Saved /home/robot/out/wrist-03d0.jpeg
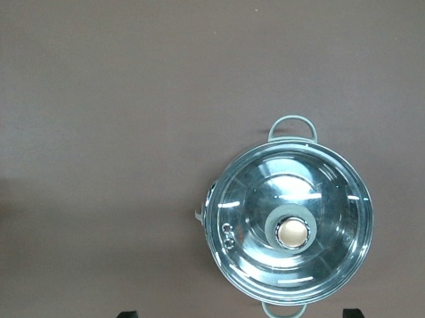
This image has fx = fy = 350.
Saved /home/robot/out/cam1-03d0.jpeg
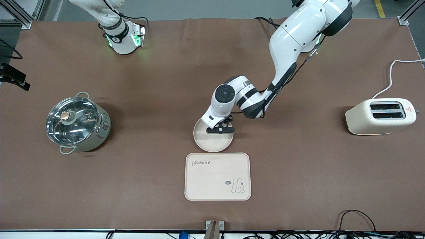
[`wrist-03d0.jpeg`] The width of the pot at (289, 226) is 24.1 centimeters.
